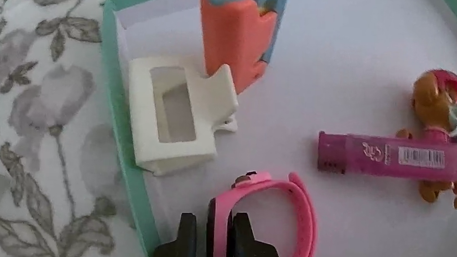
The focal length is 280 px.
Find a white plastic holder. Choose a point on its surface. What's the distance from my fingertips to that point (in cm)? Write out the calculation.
Where the fingertips would meet: at (208, 223), depth ≈ 13.1 cm
White plastic holder: at (214, 100), depth ≈ 11.6 cm
Ahead = object depth - fingertip depth = 11.6 - 13.1 = -1.5 cm
Right of the fingertips ≈ 0.2 cm
Down from the fingertips ≈ -5.6 cm
Total distance = √(ahead² + right² + down²) = √((-1.5)² + 0.2² + (-5.6)²) = 5.8 cm
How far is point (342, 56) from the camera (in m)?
0.149
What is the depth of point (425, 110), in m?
0.117
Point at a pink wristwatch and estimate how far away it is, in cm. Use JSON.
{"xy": [254, 182], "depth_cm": 11.6}
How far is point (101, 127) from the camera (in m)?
0.144
